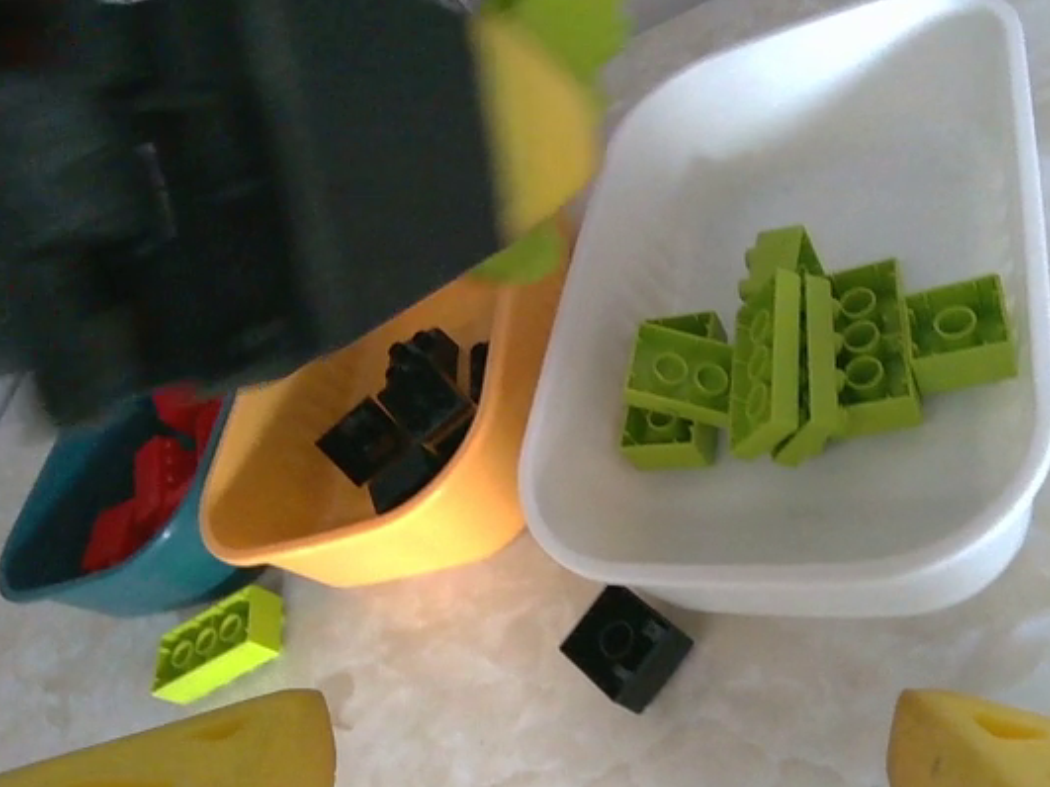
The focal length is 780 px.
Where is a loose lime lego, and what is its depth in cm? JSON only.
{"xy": [214, 641], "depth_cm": 36.9}
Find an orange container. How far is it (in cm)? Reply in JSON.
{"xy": [370, 524], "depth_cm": 28.4}
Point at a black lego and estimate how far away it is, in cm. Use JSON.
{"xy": [625, 647], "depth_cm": 26.1}
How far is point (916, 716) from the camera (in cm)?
8.7
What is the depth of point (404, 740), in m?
0.313
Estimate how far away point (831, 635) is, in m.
0.253
